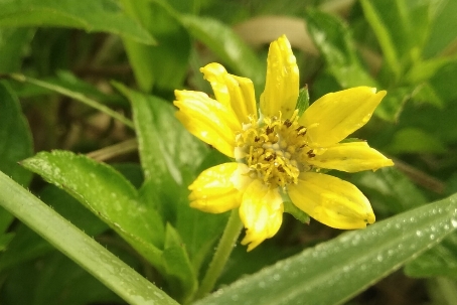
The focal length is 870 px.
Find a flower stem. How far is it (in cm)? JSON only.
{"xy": [220, 255], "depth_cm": 10.9}
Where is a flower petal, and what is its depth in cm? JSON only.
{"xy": [331, 201], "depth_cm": 10.2}
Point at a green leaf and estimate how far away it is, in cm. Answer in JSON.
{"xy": [43, 9], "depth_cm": 11.4}
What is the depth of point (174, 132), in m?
0.126
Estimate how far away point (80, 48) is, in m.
0.168
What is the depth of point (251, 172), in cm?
10.5
